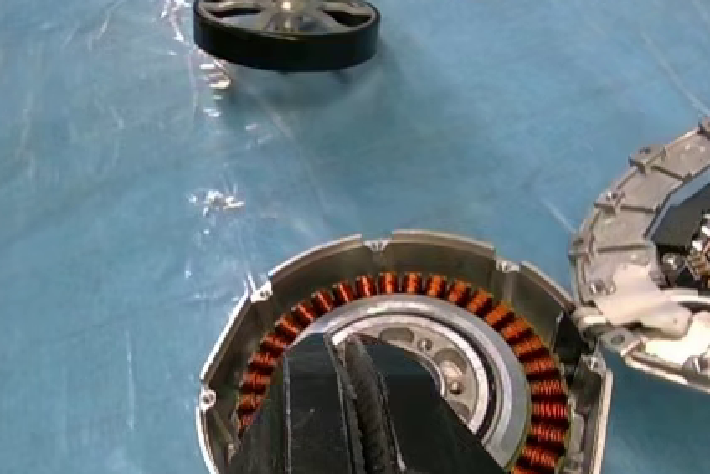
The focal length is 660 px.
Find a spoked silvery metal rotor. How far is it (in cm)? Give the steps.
Location: (260, 24)
Opposite edges: (195, 27), (379, 27)
Apparent span = 379 - 195 = 184 px
True span ≈ 7.6 cm
Depth = focal length × true span / apparent span = 660 × 7.6 / 184 = 27.3 cm
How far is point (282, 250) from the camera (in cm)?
22.3
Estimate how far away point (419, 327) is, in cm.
16.1
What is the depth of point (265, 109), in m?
0.274
